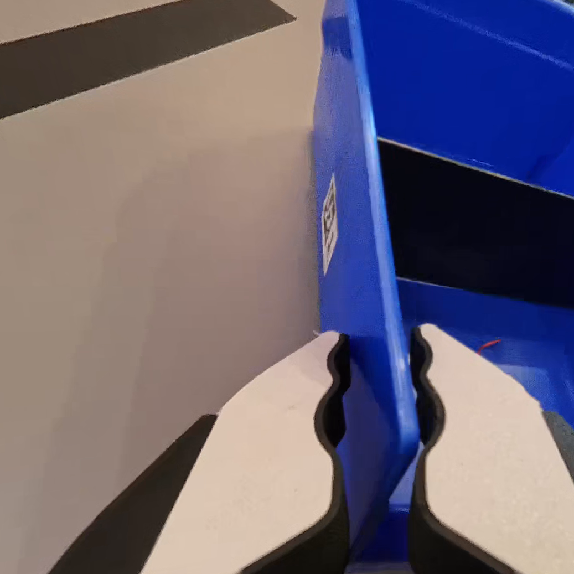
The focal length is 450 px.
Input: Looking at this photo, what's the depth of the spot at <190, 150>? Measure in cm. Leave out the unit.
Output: 29.1
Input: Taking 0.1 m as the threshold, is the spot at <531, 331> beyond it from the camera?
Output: Yes.
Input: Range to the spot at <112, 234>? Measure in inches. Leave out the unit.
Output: 9.7
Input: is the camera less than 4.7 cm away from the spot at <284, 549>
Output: No.
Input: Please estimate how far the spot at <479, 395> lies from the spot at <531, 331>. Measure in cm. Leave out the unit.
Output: 18.6
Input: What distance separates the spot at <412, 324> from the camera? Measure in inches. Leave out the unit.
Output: 9.0
